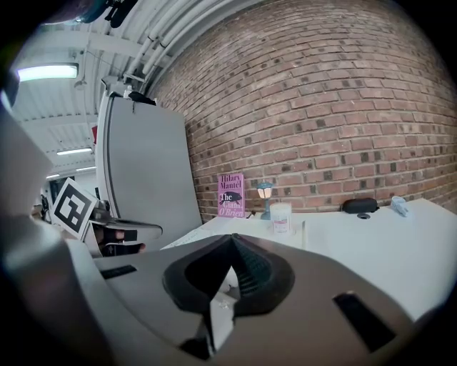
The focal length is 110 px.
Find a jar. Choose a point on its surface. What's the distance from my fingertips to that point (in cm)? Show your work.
Where the fingertips would meet: pixel (223, 232), depth ≈ 10.7 cm
Jar: pixel (280, 216), depth ≈ 22.7 cm
Forward = object depth - fingertip depth = 22.7 - 10.7 = 12.0 cm
Right of the fingertips ≈ 12.2 cm
Down from the fingertips ≈ 2.7 cm
Straight-line distance = sqrt(forward^2 + right^2 + down^2) = sqrt(12.0^2 + 12.2^2 + 2.7^2) = 17.3 cm
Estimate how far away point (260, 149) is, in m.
0.528
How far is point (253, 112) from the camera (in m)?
0.509
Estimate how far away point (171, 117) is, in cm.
61.6
